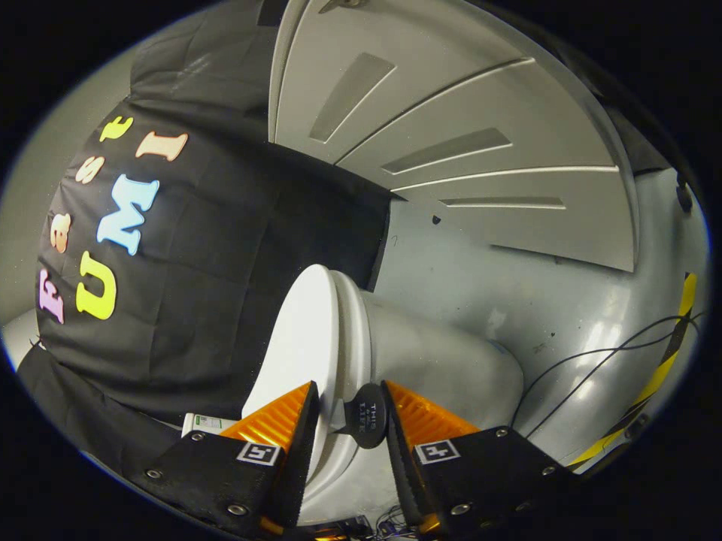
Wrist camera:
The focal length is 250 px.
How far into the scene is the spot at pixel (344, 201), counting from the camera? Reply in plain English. The estimated depth of the spot at pixel (344, 201) from the camera is 47.1 inches.
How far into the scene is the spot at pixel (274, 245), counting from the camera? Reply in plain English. The estimated depth of the spot at pixel (274, 245) from the camera is 40.8 inches.
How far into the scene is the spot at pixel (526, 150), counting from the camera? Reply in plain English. The estimated depth of the spot at pixel (526, 150) from the camera is 6.4 inches.
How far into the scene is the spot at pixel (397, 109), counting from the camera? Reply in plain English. The estimated depth of the spot at pixel (397, 109) from the camera is 7.5 inches.
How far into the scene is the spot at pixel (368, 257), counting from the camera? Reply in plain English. The estimated depth of the spot at pixel (368, 257) from the camera is 49.7 inches.
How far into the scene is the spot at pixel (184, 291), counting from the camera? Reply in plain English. The estimated depth of the spot at pixel (184, 291) from the camera is 33.7 inches.
